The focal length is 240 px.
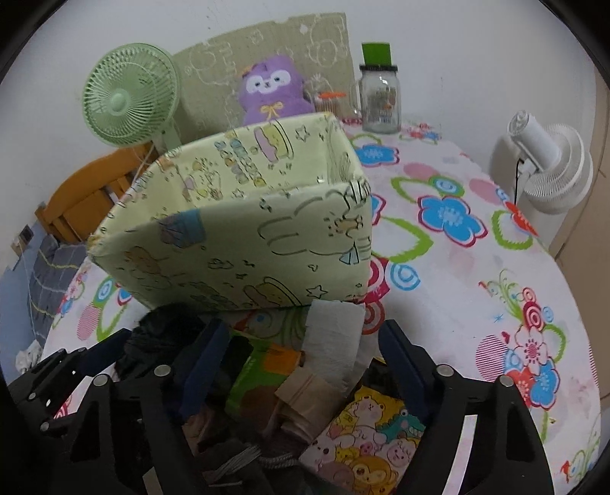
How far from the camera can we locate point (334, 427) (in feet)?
0.306

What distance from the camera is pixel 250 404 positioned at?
10.5 centimetres

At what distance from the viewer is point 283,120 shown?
19.9 cm

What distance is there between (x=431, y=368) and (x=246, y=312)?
141mm

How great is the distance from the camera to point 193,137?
0.516m

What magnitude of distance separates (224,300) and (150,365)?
0.234ft

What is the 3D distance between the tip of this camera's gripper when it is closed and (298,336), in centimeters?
3.5

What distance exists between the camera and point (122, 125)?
271mm

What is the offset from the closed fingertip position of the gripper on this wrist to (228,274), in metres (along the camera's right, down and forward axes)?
(-0.047, -0.028, 0.009)

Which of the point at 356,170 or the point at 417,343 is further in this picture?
the point at 417,343

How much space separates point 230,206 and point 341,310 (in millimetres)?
91

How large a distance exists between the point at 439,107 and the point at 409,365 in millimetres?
637

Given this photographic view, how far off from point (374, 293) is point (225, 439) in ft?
0.462

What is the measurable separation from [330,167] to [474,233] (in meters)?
0.157

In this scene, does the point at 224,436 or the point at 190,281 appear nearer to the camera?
the point at 224,436

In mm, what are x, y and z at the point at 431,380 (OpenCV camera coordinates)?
(45, 42, 66)

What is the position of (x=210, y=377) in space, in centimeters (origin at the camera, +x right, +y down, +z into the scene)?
(-3.8, 4.8, 8.3)

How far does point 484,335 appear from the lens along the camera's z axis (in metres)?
0.127

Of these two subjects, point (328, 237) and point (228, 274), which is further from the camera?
point (228, 274)

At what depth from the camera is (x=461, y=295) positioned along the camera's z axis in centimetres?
15.2

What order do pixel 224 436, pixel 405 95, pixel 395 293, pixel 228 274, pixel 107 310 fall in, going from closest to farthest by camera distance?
pixel 224 436, pixel 228 274, pixel 395 293, pixel 107 310, pixel 405 95

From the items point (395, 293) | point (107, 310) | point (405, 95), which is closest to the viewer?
point (395, 293)

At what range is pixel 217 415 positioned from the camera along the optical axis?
10.3 cm

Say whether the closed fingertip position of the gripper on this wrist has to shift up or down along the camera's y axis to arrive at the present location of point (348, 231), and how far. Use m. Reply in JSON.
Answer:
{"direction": "up", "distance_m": 0.051}

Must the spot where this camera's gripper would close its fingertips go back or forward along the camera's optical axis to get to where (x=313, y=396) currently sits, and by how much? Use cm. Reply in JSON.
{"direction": "back", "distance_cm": 1.9}

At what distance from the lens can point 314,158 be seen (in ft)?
0.740

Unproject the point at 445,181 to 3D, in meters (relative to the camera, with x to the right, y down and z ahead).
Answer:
(0.186, -0.104, 0.254)
